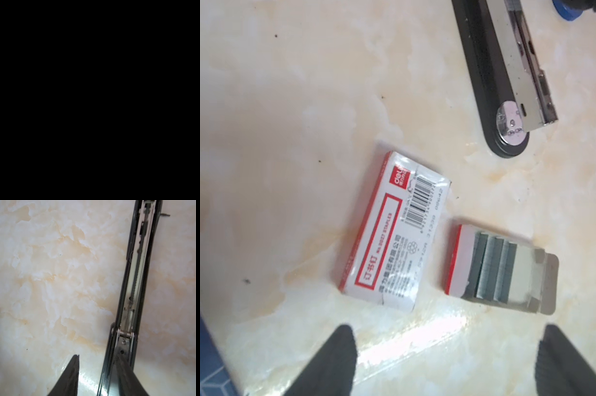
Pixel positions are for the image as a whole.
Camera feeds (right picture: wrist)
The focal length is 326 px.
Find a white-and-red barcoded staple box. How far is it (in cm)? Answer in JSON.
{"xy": [395, 229], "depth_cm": 16.4}
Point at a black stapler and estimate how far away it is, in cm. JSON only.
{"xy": [515, 69], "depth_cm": 19.8}
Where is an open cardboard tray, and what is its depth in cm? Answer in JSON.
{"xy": [541, 285], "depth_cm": 22.1}
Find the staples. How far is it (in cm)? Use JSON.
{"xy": [490, 267], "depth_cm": 19.7}
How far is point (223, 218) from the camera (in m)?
0.14
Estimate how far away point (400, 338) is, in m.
0.17
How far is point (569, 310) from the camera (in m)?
0.25
